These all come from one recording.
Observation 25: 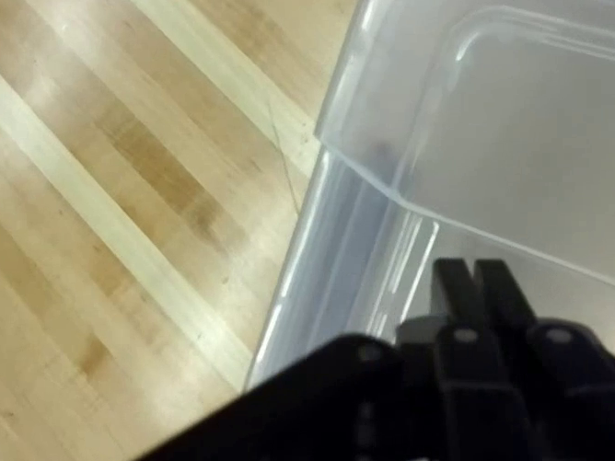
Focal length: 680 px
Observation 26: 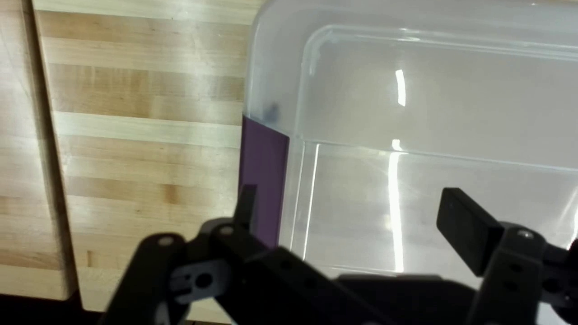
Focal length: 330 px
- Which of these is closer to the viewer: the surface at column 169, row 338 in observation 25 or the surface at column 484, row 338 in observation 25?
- The surface at column 484, row 338 in observation 25
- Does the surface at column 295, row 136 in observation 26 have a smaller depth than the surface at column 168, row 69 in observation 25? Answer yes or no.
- Yes
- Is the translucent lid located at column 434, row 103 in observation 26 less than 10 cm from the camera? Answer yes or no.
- No
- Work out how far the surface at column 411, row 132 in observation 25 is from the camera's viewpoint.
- 21.9 cm
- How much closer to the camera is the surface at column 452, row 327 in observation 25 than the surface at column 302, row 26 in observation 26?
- 5.9 cm
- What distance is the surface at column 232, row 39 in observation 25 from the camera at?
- 41.8 cm
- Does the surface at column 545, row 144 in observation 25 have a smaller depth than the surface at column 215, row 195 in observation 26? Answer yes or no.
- Yes
